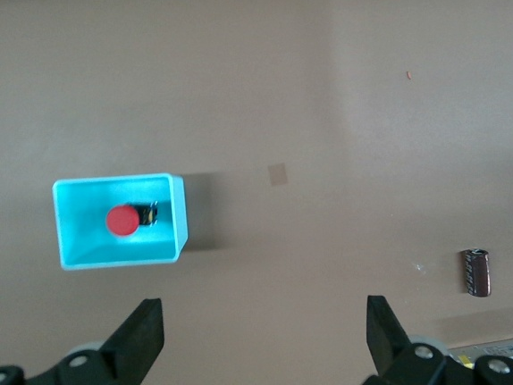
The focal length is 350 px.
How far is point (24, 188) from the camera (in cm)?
48.3
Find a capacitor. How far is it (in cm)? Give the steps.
Pixel: (477, 275)
Opposite edges: (476, 248), (478, 295)
Apparent size = √((478 - 476)² + (295 - 248)²) = 47 px
Actual size ≈ 6.5 cm
Depth = focal length × actual size / apparent size = 350 × 6.5 / 47 = 48.4 cm
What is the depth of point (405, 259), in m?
0.502
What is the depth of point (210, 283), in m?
0.498
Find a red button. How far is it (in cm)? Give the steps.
Pixel: (121, 220)
Opposite edges: (106, 220), (138, 220)
Apparent size = 138 - 106 = 32 px
Actual size ≈ 3.7 cm
Depth = focal length × actual size / apparent size = 350 × 3.7 / 32 = 40.5 cm
